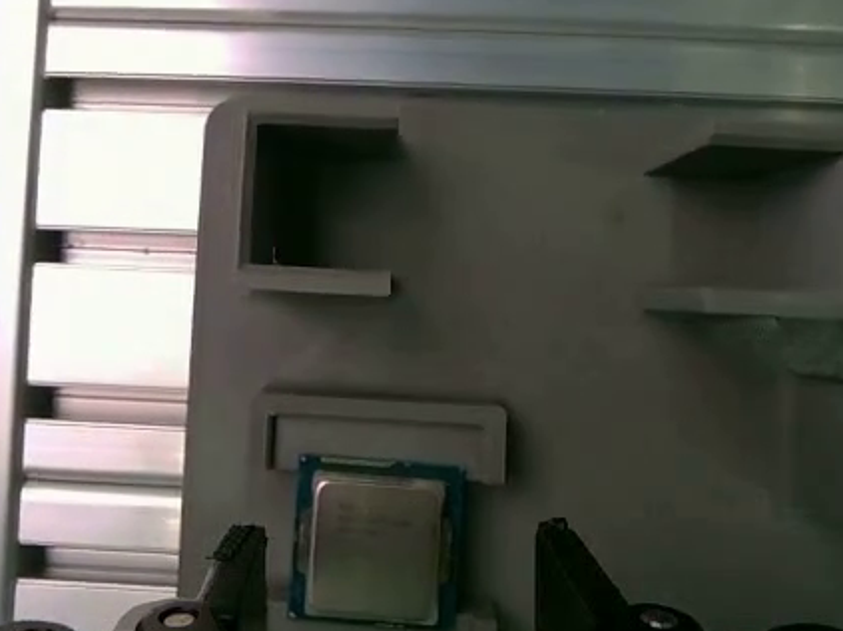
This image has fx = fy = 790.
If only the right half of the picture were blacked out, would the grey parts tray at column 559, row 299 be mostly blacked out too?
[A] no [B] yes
[B]
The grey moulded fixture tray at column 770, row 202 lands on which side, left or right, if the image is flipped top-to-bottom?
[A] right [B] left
[A]
